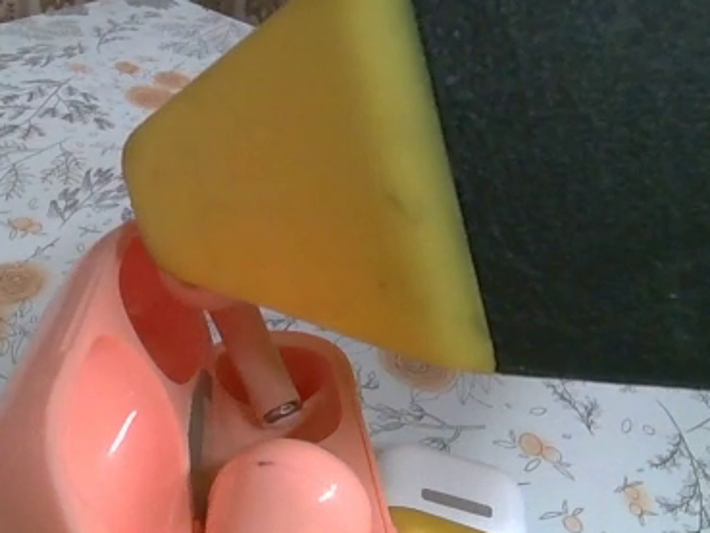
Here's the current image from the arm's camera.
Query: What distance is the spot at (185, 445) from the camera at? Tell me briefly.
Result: About 2.9 in from the camera.
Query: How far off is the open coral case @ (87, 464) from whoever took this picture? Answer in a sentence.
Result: The depth is 2.3 in.
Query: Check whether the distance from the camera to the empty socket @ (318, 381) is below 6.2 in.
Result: yes
